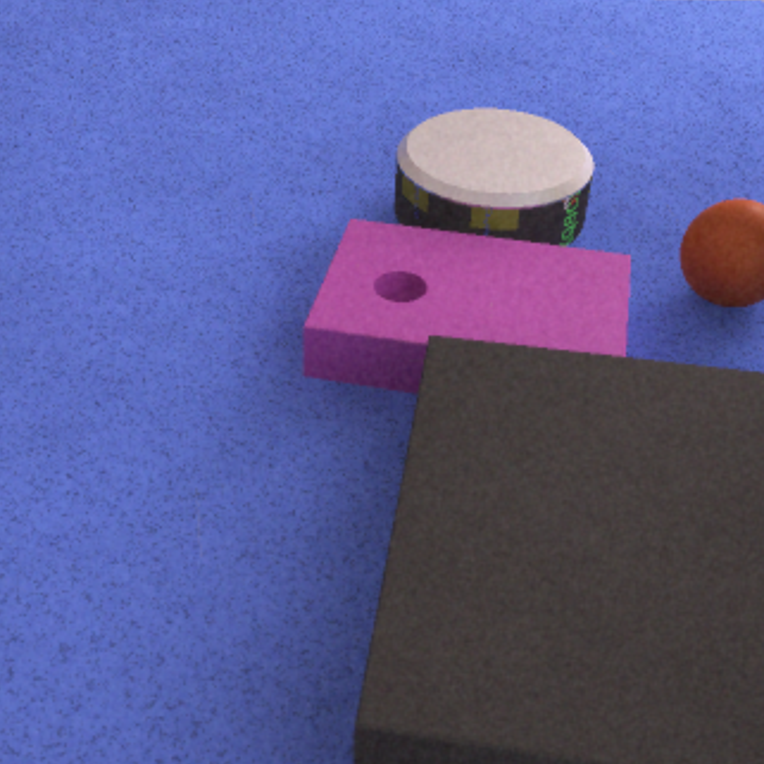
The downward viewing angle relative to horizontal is 40 degrees.
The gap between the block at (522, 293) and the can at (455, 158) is 0.4 inches.
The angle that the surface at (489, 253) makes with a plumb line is 90 degrees.
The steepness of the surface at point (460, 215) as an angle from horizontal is 89 degrees.
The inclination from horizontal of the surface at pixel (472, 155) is 0 degrees.
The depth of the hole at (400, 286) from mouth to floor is 0.4 inches.
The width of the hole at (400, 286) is 0.8 inches.
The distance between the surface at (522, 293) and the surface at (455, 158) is 3.4 inches.
